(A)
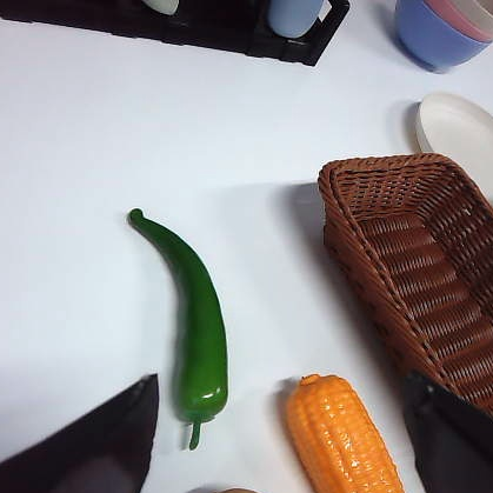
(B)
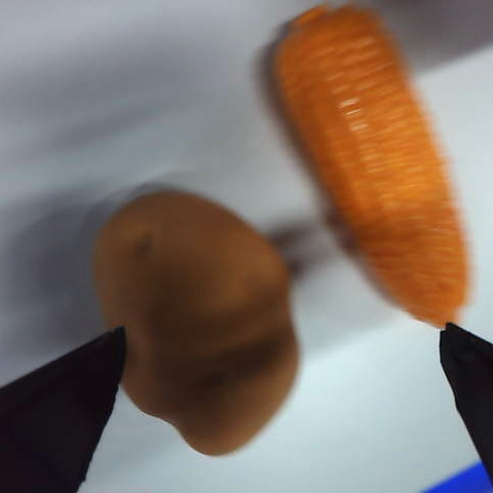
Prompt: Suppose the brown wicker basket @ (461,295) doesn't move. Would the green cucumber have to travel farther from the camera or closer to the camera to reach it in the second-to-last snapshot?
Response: farther

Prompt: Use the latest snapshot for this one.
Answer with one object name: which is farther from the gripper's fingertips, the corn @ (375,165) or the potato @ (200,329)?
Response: the corn

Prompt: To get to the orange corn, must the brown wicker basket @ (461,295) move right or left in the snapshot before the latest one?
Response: left

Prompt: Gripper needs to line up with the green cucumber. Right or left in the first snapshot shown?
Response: left

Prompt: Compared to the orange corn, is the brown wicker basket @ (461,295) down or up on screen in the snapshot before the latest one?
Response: up

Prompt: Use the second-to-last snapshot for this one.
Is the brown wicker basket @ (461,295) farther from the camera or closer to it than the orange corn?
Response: farther

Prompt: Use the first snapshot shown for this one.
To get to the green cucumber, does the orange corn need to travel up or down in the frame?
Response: up

